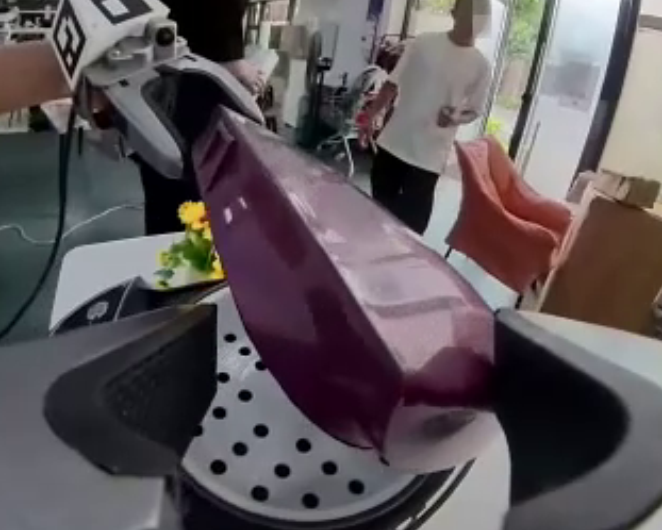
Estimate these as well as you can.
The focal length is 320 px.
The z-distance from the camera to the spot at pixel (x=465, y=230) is 166 centimetres.
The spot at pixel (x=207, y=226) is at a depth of 50 centimetres.
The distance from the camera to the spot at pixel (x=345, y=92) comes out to 291 centimetres.
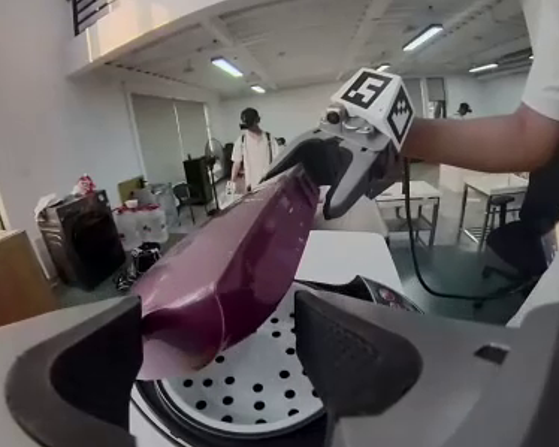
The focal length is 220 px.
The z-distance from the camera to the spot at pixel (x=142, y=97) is 329 centimetres.
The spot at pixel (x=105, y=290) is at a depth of 169 centimetres.
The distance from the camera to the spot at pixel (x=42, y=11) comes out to 100 centimetres.
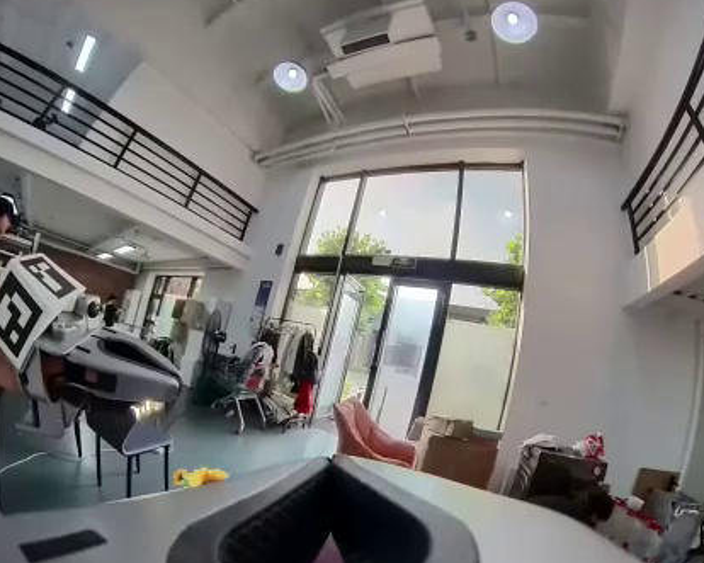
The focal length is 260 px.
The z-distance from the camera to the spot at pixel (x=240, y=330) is 425 centimetres.
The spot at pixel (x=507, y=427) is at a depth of 225 centimetres.
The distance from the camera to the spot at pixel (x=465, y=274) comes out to 330 centimetres.
